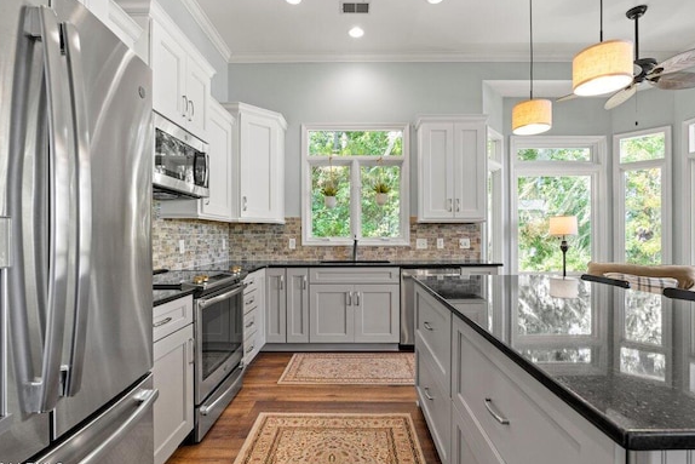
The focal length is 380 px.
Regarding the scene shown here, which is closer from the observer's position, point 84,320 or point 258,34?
point 84,320

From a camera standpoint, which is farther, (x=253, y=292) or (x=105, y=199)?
(x=253, y=292)

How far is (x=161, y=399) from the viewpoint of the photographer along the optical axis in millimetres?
1758

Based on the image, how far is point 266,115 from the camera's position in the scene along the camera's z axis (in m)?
4.03

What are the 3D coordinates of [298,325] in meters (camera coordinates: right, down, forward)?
(-0.50, 0.95, 3.84)

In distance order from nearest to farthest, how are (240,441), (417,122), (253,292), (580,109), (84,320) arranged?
(84,320) → (240,441) → (253,292) → (417,122) → (580,109)

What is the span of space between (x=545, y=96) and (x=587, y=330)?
4810 mm

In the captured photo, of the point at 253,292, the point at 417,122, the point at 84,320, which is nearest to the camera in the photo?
the point at 84,320

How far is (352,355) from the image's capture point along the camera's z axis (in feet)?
12.3

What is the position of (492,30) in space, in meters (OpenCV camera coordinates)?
(1.53, -2.11, 3.92)

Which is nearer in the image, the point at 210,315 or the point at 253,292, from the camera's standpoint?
the point at 210,315

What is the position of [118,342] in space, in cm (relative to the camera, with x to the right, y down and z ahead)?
(-67, 32, 112)

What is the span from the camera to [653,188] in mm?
4720

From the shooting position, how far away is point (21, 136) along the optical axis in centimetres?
75

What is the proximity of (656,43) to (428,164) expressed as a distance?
2.93 m

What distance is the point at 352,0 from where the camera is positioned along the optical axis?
3.41 meters

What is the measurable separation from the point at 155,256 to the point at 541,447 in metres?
2.69

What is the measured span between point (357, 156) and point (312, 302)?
179 cm

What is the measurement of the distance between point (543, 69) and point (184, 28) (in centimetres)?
393

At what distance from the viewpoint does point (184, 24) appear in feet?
11.1

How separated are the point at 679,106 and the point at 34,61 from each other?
19.7 feet

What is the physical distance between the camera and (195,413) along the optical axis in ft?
6.97

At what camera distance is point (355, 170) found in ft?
14.7
